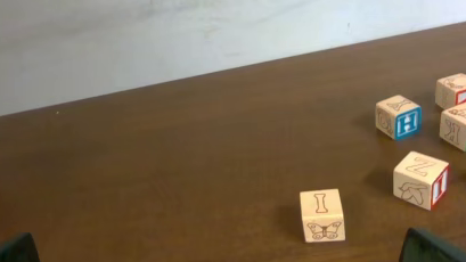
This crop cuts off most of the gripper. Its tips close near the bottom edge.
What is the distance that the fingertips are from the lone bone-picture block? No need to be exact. roughly 20cm
